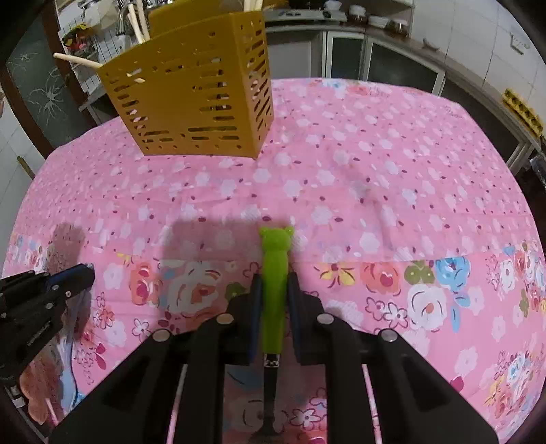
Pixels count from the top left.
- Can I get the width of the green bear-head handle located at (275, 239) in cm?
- 1.9 centimetres
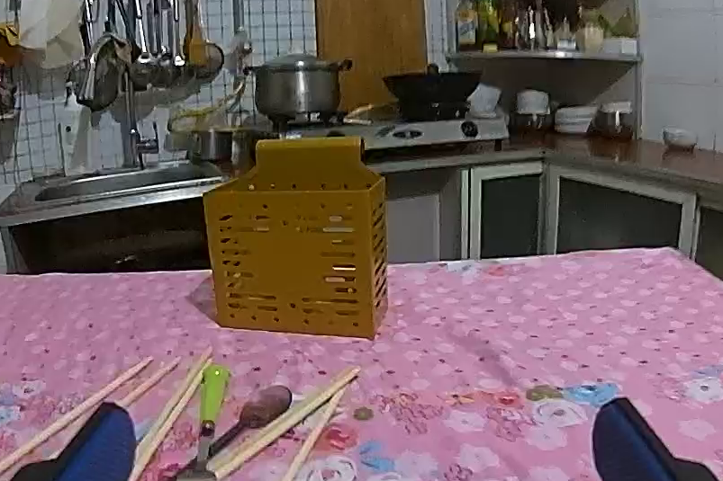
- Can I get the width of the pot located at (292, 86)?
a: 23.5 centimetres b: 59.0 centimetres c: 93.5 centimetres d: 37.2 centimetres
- a
